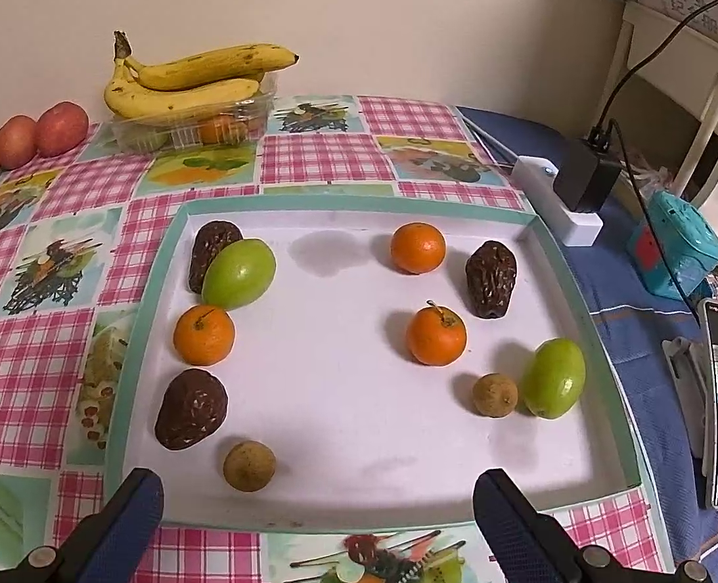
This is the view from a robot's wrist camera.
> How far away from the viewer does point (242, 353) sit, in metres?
About 0.233 metres.
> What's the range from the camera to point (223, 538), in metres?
About 0.163 metres.
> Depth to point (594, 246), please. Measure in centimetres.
About 36.0 centimetres.
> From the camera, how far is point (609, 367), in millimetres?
About 224 millimetres.
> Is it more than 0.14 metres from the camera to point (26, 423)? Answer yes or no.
Yes.
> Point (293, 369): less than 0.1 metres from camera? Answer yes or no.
No.
